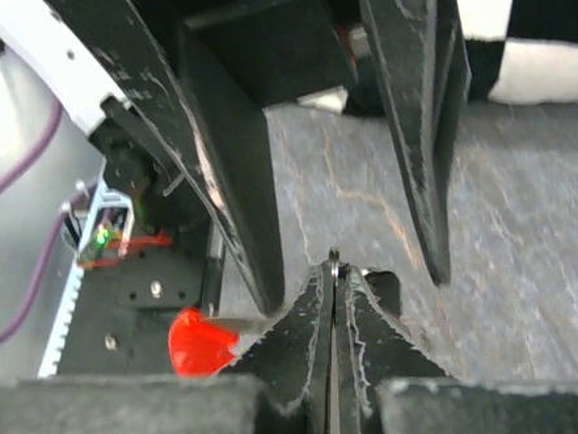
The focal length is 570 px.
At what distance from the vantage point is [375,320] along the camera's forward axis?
102 mm

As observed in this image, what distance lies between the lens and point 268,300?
17.1 cm

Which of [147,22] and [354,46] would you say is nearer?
[147,22]

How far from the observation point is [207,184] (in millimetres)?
162

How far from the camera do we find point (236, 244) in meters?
0.17

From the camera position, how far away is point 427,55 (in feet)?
0.45

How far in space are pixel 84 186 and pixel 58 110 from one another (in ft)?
0.32

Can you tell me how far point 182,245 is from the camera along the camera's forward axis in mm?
497

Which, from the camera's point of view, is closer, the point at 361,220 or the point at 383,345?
the point at 383,345

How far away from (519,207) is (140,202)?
33.2 cm

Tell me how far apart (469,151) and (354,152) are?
11.5cm

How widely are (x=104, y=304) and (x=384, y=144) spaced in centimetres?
29.8

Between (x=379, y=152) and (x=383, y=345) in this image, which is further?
(x=379, y=152)

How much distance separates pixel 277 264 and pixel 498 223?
0.37m

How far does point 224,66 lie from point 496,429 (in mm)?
169

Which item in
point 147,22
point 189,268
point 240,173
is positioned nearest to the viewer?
point 147,22

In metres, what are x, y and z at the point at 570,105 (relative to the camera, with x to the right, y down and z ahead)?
(0.301, -0.119, 0.576)

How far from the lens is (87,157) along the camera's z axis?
23.00 inches

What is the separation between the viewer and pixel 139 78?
0.504 feet

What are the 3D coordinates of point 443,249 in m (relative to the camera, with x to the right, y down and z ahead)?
(0.044, 0.009, 0.156)

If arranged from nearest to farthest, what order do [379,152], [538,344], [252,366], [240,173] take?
[252,366]
[240,173]
[538,344]
[379,152]

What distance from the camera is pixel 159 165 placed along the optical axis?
0.41m

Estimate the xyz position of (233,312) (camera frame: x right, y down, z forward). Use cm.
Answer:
(-4.3, 7.8, 46.8)
